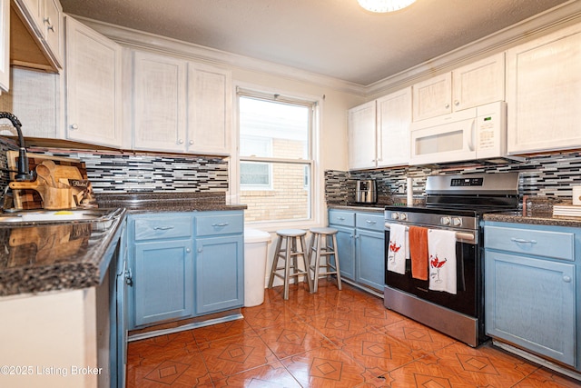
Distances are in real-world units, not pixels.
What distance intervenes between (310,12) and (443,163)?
1708 millimetres

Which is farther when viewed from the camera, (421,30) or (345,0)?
(421,30)

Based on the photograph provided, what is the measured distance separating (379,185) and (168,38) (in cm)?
270

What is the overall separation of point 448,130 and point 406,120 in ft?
1.60

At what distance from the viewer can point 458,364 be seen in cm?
181

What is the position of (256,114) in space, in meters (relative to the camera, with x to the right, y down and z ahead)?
(-0.37, -0.87, 3.25)

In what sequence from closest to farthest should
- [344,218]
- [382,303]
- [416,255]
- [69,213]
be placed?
[69,213], [416,255], [382,303], [344,218]

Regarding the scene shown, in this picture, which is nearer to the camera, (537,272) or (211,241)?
(537,272)

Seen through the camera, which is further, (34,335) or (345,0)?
(345,0)

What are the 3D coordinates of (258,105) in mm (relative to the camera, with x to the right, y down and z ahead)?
(-353, -963, 3264)

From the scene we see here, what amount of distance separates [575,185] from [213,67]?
288 centimetres

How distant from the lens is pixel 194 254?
7.40 ft

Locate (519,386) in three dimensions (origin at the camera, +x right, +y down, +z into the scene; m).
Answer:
(1.24, 1.04, 1.61)

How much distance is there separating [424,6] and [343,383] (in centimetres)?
254

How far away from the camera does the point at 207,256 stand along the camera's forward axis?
7.55 feet

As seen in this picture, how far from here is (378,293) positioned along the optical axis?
2.89 metres

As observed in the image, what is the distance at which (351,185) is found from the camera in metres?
3.76

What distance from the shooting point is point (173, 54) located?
2.74 metres

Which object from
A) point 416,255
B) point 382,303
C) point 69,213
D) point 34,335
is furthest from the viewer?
point 382,303

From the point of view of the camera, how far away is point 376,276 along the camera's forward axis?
286cm

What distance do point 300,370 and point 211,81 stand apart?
2.31 meters

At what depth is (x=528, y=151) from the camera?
211 centimetres

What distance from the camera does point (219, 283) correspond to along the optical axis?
234 cm
